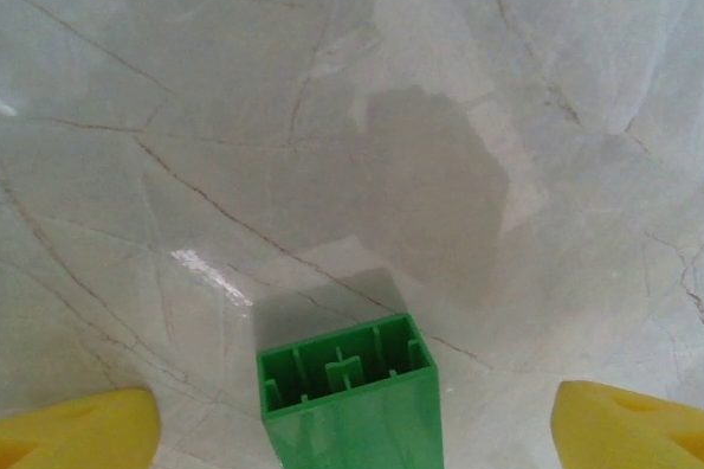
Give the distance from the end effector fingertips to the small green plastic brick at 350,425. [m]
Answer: 0.01 metres, roughly.
